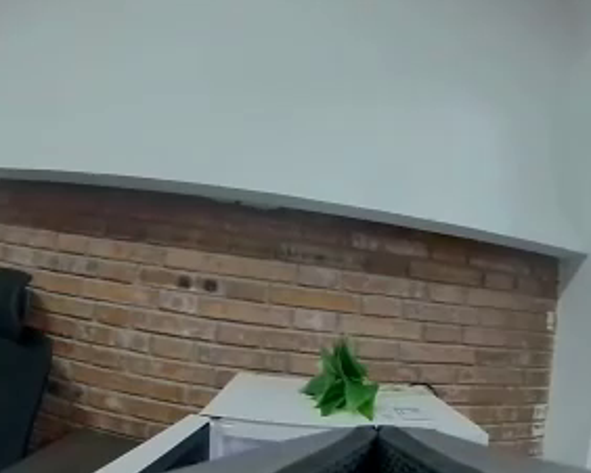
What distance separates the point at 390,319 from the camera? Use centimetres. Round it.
80 centimetres
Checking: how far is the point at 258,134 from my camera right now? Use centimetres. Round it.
78 centimetres
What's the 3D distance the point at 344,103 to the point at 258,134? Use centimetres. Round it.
23 centimetres
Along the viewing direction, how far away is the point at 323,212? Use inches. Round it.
31 inches
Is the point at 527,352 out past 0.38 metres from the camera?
Yes
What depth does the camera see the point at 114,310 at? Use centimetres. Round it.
83 centimetres
